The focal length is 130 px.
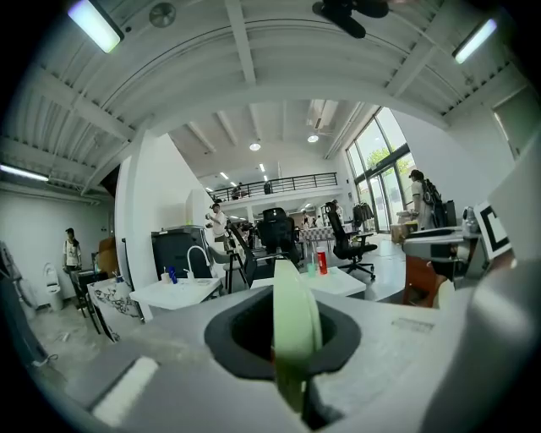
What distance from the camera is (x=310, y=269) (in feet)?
2.952

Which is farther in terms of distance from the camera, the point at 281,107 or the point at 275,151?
the point at 275,151

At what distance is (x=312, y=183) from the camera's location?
21.912ft

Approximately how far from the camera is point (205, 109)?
107.7 cm

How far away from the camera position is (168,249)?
3.917 feet

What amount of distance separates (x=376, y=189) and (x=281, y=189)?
447.6 centimetres

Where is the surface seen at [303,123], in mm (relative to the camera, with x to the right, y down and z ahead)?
(1368, -4639, 5129)

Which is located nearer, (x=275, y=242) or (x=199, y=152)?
(x=275, y=242)

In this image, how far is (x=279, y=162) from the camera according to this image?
6.579 metres

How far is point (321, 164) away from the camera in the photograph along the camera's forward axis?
660.2 centimetres

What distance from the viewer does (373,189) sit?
4481 mm

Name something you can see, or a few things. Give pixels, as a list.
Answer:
- soap dish [292,326]

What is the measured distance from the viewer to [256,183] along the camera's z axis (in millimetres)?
6785

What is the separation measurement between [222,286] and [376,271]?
2.430 m

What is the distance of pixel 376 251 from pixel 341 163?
5.040 metres

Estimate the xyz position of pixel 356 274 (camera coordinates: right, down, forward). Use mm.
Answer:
(1276, 849, 1725)

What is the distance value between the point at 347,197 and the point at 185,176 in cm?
685.5
